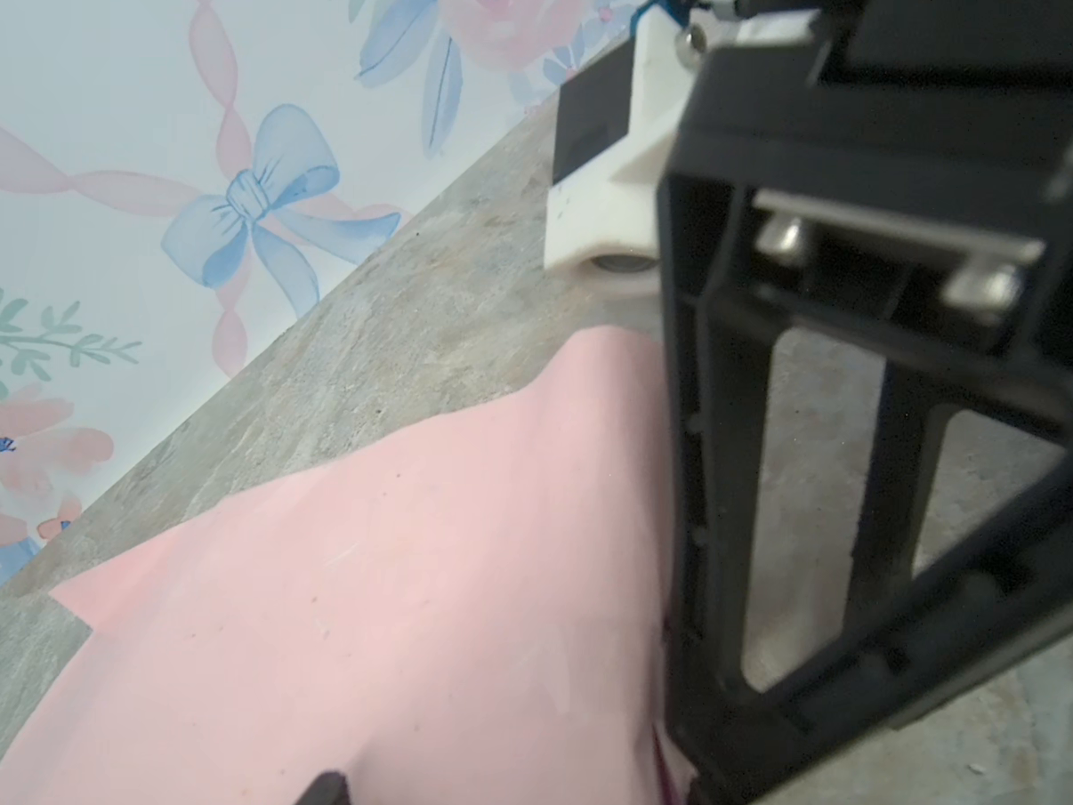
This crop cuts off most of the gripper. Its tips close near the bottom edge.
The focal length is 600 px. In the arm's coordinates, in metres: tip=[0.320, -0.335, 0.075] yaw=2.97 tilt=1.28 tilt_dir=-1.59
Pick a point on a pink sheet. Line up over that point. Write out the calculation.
Pink sheet: at (398, 620)
Going straight down, the gripper lands at: (526, 795)
Gap right in the image: about -0.019 m
Gap up in the image: about 0.027 m
Image right, in the arm's axes = (cos(yaw), sin(yaw)) = (cos(2.97), sin(2.97)) = (-0.985, 0.171)
Image up, in the arm's axes = (-sin(yaw), cos(yaw)) = (-0.171, -0.985)
Move = gap right * image right + gap up * image up = -0.019 * (-0.985, 0.171) + 0.027 * (-0.171, -0.985) = (0.014, -0.030) m
Target = tip + move = (0.320, -0.335) + (0.014, -0.030) = (0.334, -0.365) m
Length of the move = sqrt(0.014^2 + (-0.030)^2) = 0.033 m
Lined up already (within 0.02 m)? 0.033 >= 0.02, so no
